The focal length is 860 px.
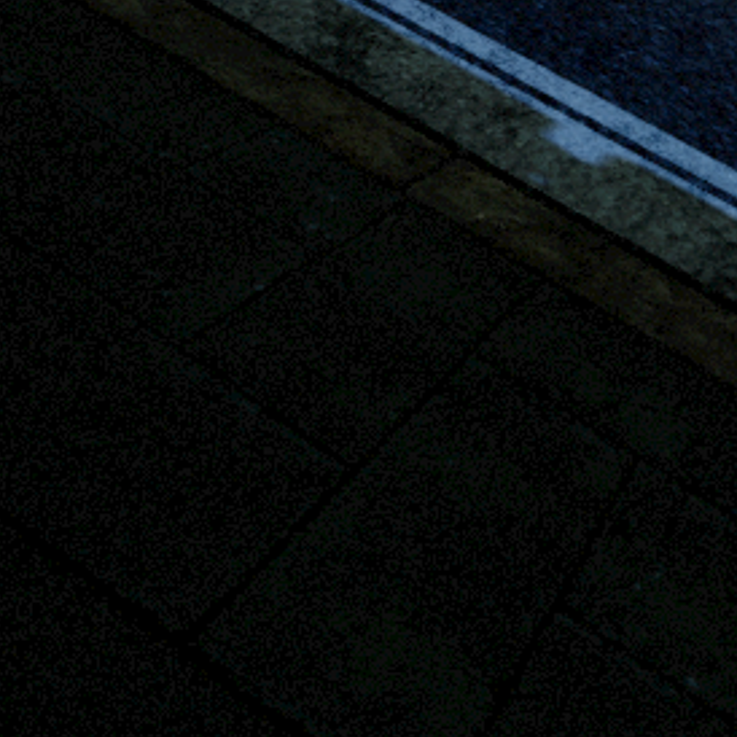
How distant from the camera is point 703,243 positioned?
2.36m

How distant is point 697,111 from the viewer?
299 centimetres

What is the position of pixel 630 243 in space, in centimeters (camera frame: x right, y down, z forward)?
(75, -36, 232)

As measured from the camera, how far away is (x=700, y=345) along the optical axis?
1975mm

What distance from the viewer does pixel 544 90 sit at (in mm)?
2828

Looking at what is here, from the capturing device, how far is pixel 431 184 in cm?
224

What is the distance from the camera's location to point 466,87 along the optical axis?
271 centimetres

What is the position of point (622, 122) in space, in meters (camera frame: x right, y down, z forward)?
(0.88, -0.85, 2.78)

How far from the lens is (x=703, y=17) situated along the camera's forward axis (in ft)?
12.3

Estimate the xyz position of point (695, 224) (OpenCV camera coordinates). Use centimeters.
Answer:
(98, -44, 241)

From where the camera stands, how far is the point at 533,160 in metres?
2.51

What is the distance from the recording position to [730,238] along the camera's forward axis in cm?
240
